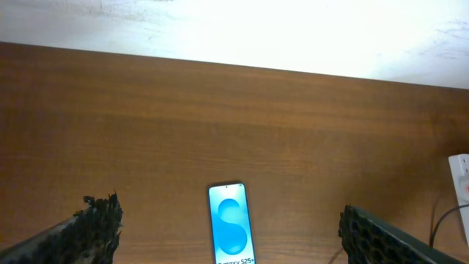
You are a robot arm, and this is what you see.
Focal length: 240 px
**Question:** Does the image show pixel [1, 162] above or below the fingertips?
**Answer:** above

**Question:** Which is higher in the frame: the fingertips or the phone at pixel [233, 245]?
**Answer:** the fingertips

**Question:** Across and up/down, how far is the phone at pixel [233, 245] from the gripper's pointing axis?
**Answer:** left: 0.1 in; down: 12.5 in

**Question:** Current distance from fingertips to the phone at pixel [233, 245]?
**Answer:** 15.6 in

